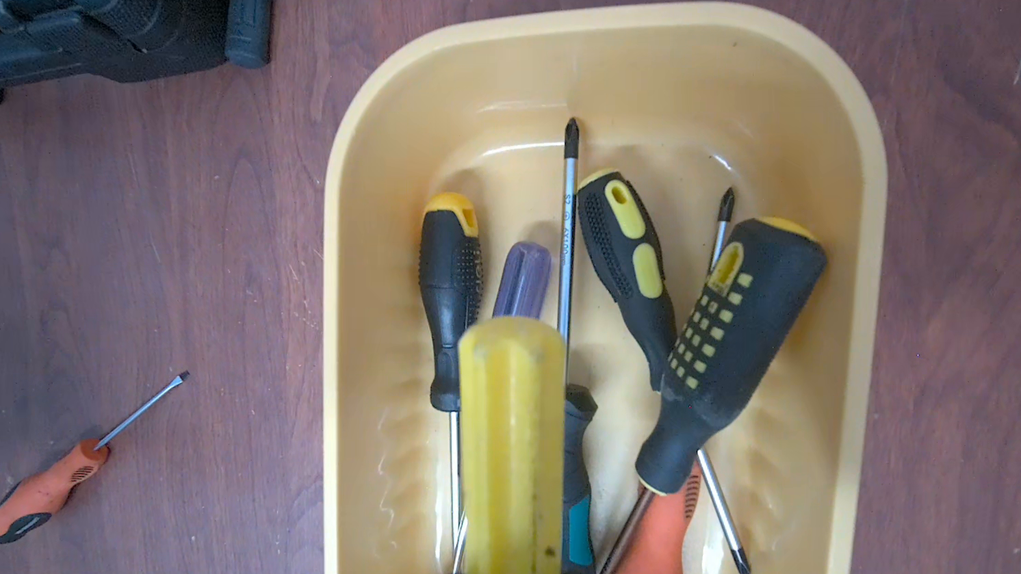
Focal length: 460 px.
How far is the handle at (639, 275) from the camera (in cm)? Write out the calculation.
True size ≈ 2.1 cm
Edges: (607, 289), (662, 267)
Size in the image = √((662 - 607)² + (289 - 267)²) = 59 px
Distance = focal length · true size / size in the image = 460 · 2.1 / 59 = 16.4 cm
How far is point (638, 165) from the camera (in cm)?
19.0
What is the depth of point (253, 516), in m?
0.252
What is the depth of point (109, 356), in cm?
26.3
